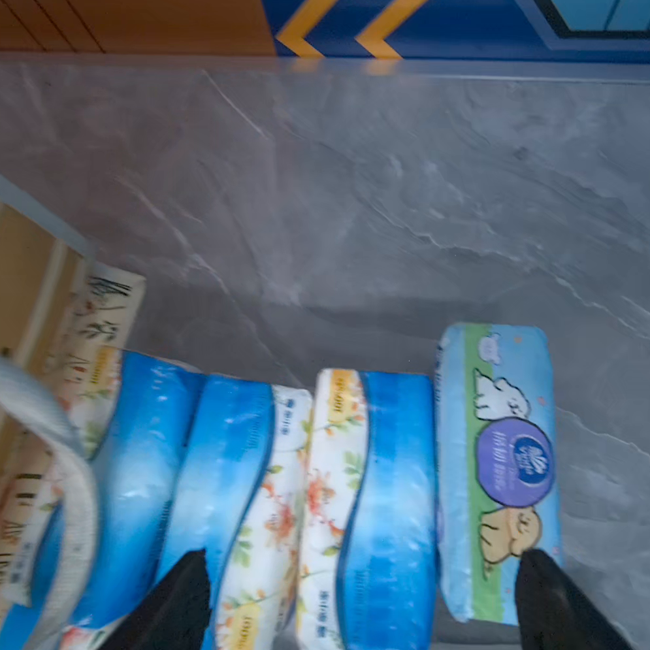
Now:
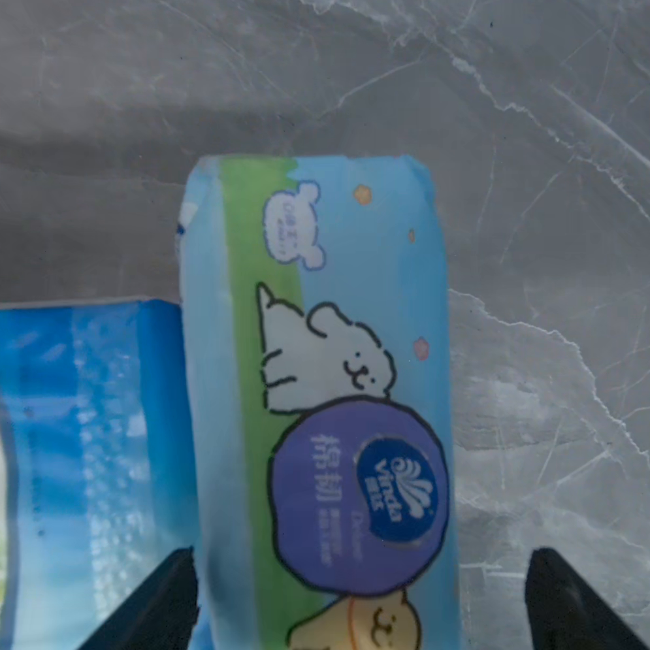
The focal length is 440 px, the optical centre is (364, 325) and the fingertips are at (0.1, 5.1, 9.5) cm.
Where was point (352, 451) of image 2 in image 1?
[510, 440]
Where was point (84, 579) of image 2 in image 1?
[389, 486]
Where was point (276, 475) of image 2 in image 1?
[479, 445]
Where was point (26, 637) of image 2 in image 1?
[364, 506]
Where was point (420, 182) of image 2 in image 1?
[541, 337]
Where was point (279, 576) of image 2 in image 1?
[478, 490]
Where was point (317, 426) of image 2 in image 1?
[496, 427]
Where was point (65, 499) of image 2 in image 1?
[388, 449]
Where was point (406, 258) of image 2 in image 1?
[535, 364]
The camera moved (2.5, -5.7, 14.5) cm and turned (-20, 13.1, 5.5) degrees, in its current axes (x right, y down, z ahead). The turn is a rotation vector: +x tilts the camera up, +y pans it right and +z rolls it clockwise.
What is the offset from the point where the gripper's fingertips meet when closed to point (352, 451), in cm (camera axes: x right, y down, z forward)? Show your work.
Match in image 1: (510, 440)
Lens distortion: small
Corrected for the turn = (510, 440) rotated by (20, -13.1, -5.5) degrees = (404, 273)
Parallax in y = 273 - 451 = -178 px
Pixels from centre = 273 - 325 = -52 px
Depth = (focal length * move down - pixels from centre * move ahead) / parallax = (440 * (-5.7) - (-52) * 14.5) / (-178) = (-2508 - (-754)) / (-178) = -1754 / (-178) = 9.9 cm
Right of the camera = (x - centre x) * depth / focal length = (352 - 364) * 9.9 / 440 = -0.3 cm
Down from the camera = (y - centre y) * depth / focal length = (451 - 325) * 9.9 / 440 = 2.8 cm
Offset = (right, down, depth) - fingertips = (-0.3, 2.8, 9.9) - (0.1, 5.1, 9.5) = (-0.4, -2.3, 0.4) cm
If I closed now, would that point be between the fingertips? no
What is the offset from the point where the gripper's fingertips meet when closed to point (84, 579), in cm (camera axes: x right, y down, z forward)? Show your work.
Match in image 1: (389, 486)
Lens distortion: small
Corrected for the turn = (389, 486) rotated by (20, -13.1, -5.5) degrees = (296, 328)
Parallax in y = 328 - 579 = -251 px
Pixels from centre = 328 - 325 = 3 px
Depth = (focal length * move down - pixels from centre * move ahead) / parallax = (440 * (-5.7) - 3 * 14.5) / (-251) = (-2508 - 43.5) / (-251) = -2551.5 / (-251) = 10.2 cm
Right of the camera: about -6.5 cm
Down from the camera: about 5.5 cm
Offset = (right, down, depth) - fingertips = (-6.5, 5.5, 10.2) - (0.1, 5.1, 9.5) = (-6.6, 0.4, 0.7) cm
If I closed now, would that point be between the fingertips? no
